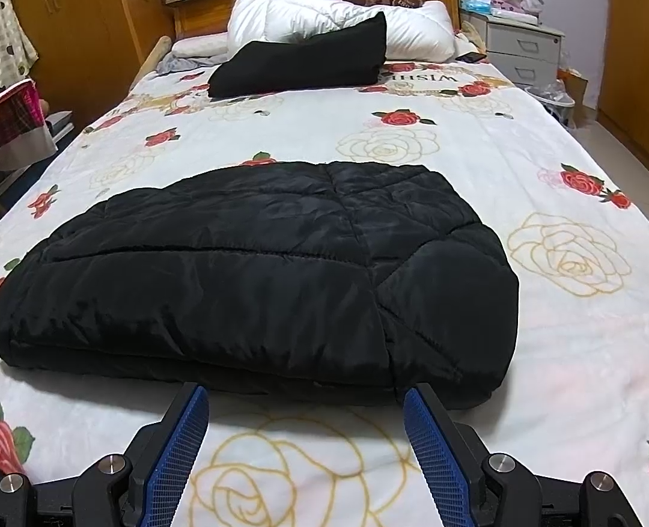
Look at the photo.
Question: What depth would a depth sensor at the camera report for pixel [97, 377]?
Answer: 27.0 centimetres

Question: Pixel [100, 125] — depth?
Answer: 108.5 centimetres

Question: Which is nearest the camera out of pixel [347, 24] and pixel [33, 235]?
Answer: Pixel [33, 235]

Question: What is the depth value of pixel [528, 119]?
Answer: 75.8 centimetres

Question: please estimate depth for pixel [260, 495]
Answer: 19.6 centimetres

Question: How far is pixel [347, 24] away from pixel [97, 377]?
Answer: 130.2 centimetres

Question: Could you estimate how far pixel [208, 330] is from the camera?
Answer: 20.9 centimetres

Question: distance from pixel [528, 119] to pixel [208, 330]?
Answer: 88.4 centimetres

